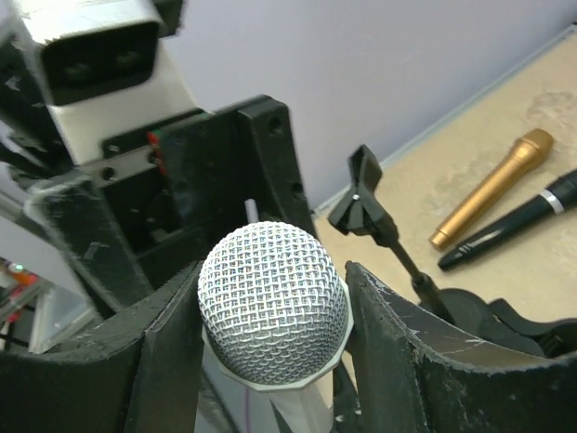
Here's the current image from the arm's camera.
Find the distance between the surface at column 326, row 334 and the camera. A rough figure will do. 5 in.
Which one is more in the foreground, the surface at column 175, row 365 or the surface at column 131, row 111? The surface at column 175, row 365.
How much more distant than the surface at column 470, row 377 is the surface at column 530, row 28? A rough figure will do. 28 in.
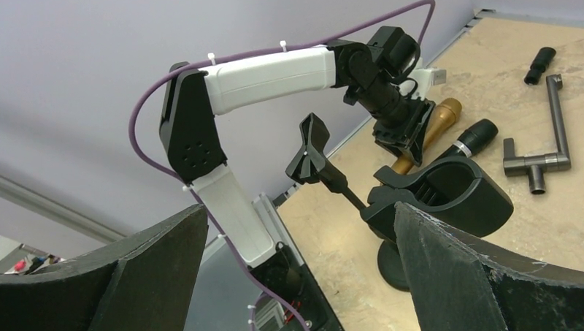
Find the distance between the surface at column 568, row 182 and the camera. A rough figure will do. 18 in.
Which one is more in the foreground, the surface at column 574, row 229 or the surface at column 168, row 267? The surface at column 168, row 267.
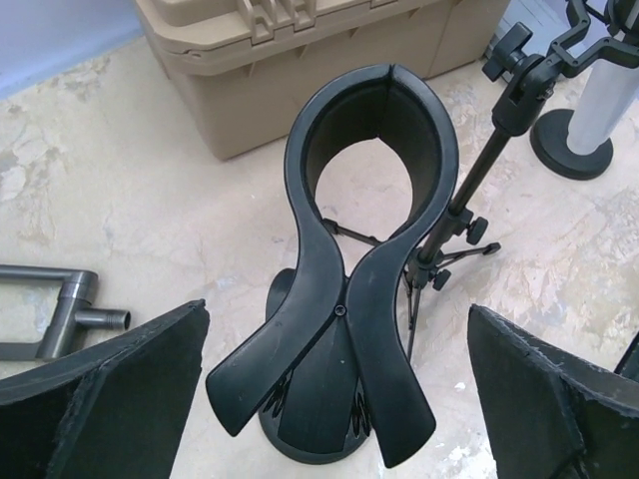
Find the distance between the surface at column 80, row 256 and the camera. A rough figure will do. 18 in.
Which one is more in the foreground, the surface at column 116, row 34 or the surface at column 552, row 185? The surface at column 552, row 185.
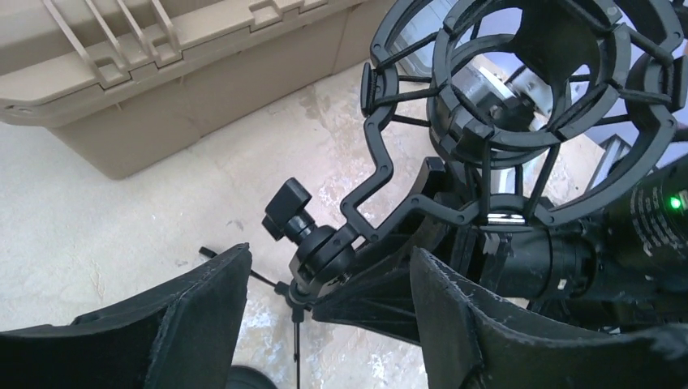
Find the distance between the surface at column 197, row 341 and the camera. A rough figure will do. 4 in.
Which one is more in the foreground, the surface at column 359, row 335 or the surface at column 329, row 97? The surface at column 359, row 335.
